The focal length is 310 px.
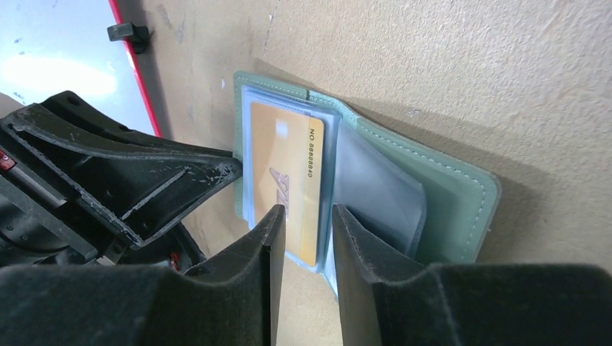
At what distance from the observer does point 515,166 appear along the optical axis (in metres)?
0.10

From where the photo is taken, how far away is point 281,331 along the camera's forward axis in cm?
25.9

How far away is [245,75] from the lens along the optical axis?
0.19 m

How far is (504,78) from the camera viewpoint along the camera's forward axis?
0.299 feet

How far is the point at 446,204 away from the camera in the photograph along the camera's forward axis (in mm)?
110

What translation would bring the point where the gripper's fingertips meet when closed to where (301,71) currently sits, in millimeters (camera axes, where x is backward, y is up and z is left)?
(-11, 70, 4)

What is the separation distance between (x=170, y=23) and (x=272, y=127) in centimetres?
19.7

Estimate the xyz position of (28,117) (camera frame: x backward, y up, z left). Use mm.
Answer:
(-162, 32, 148)

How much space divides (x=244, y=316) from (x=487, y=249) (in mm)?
87

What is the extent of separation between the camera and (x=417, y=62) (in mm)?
111

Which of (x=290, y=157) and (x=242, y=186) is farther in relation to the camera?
(x=242, y=186)

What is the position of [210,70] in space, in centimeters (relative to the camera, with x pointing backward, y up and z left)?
(-24.3, 8.4, 7.9)

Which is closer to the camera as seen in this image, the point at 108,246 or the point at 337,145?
the point at 337,145

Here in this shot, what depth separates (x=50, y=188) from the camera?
0.552 feet

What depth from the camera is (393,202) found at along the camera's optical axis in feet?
0.41

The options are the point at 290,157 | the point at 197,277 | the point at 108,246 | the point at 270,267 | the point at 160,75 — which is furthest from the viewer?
the point at 160,75

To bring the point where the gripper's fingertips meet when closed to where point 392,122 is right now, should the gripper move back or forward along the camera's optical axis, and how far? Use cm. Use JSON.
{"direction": "back", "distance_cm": 2.4}

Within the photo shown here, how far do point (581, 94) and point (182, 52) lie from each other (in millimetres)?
290

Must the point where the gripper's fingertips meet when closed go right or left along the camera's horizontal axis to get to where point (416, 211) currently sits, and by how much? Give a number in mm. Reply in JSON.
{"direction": "right", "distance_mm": 40}

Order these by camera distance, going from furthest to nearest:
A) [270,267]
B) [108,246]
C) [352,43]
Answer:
[108,246] → [352,43] → [270,267]

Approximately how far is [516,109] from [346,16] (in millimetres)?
77

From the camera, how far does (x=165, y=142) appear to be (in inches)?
8.03

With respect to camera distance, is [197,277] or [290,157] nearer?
[197,277]

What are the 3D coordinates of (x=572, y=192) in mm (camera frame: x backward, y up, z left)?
(-85, -4, -72)

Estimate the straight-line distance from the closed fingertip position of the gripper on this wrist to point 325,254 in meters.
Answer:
0.04

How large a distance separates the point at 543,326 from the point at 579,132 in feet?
0.24

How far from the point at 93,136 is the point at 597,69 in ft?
0.74
